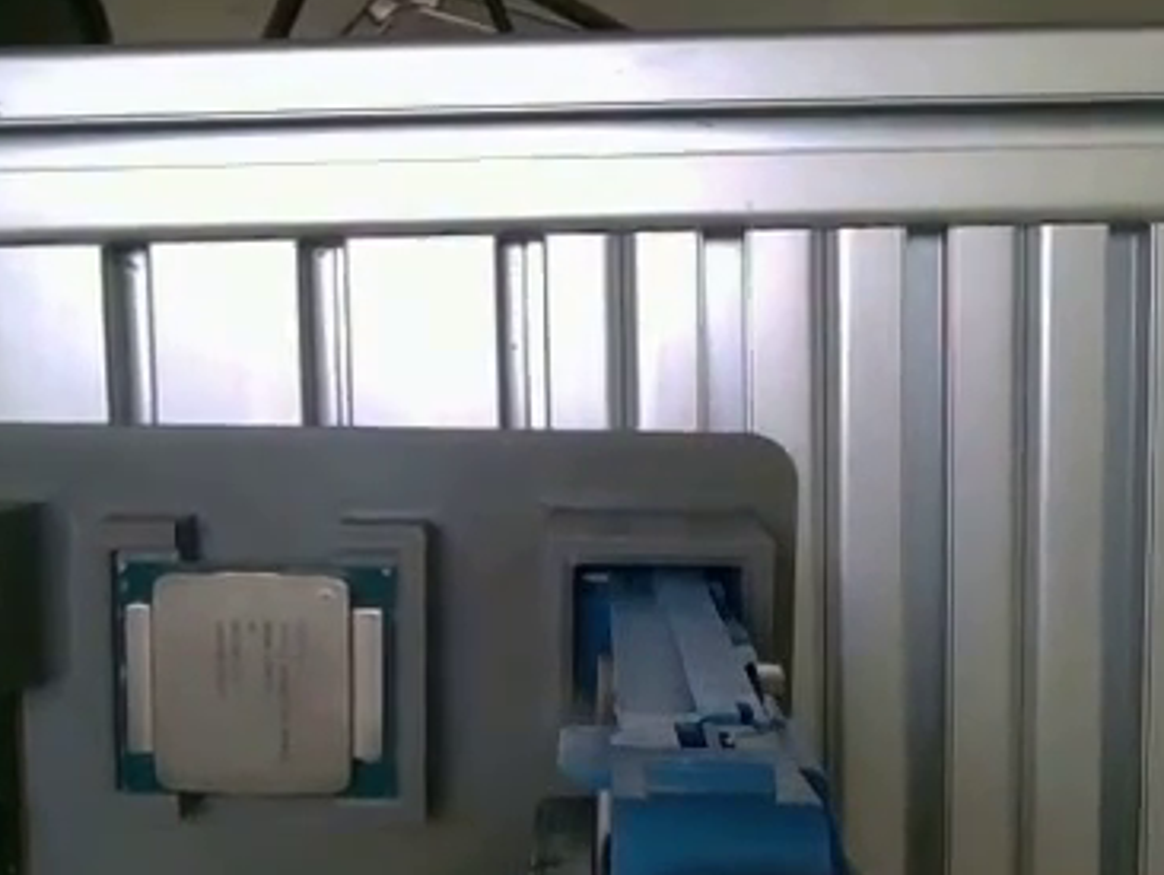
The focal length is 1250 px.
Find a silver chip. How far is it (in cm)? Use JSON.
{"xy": [246, 644], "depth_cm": 23.1}
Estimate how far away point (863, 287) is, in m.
0.247
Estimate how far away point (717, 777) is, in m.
0.121
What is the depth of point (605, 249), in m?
0.247
